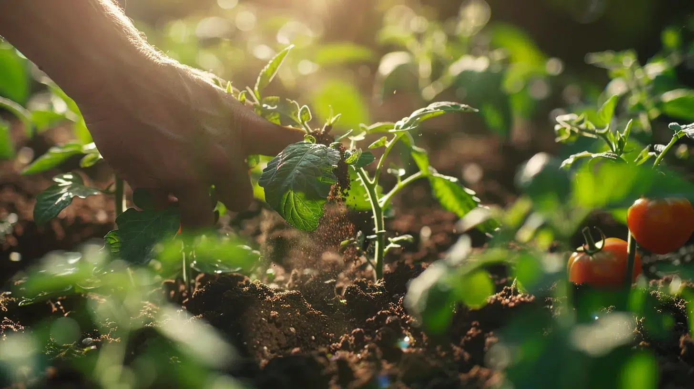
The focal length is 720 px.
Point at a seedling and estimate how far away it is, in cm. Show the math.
Location: (324, 153)
Edges: (239, 97), (494, 224)
Span in pixels = √((494 - 239)² + (224 - 97)²) = 285 px
Actual span ≈ 22.1 cm
Depth = focal length × actual span / span in pixels = 720 × 22.1 / 285 = 55.8 cm
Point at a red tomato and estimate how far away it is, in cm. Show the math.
Location: (602, 264)
Edges: (568, 271), (640, 258)
Span in pixels = √((640 - 568)² + (271 - 258)²) = 73 px
Actual span ≈ 5.7 cm
Depth = focal length × actual span / span in pixels = 720 × 5.7 / 73 = 56.2 cm
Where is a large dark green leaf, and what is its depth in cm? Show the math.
Location: (300, 182)
Edges: (287, 221), (313, 144)
Span in pixels = √((313 - 287)² + (221 - 144)²) = 81 px
Actual span ≈ 5.7 cm
Depth = focal length × actual span / span in pixels = 720 × 5.7 / 81 = 50.7 cm
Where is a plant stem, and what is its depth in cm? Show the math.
Location: (376, 221)
Edges: (362, 167), (382, 277)
Span in pixels = √((382 - 362)² + (277 - 167)²) = 112 px
Actual span ≈ 9.2 cm
Depth = focal length × actual span / span in pixels = 720 × 9.2 / 112 = 59.1 cm
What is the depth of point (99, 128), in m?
0.582
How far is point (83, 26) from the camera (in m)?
0.575
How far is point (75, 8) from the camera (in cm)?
57.3
